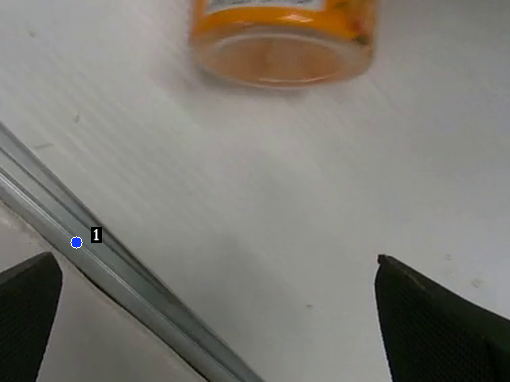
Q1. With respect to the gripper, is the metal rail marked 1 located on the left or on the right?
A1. left

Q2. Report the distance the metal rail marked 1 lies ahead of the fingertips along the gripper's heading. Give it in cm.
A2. 5.3 centimeters

